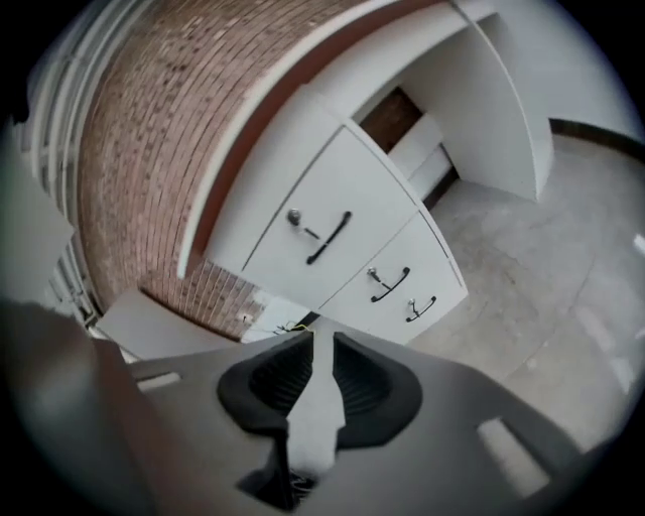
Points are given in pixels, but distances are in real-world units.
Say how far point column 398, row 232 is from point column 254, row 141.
about 28.8 cm
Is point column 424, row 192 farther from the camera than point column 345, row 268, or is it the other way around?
point column 424, row 192
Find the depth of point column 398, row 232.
about 27.7 cm
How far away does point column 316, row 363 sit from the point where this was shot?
about 85.0 cm
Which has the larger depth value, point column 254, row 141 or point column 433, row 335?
point column 433, row 335
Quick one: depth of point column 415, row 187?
about 70.9 cm
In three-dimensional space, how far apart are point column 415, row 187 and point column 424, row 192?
about 8.0 cm
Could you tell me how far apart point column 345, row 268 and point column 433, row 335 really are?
about 48.8 cm
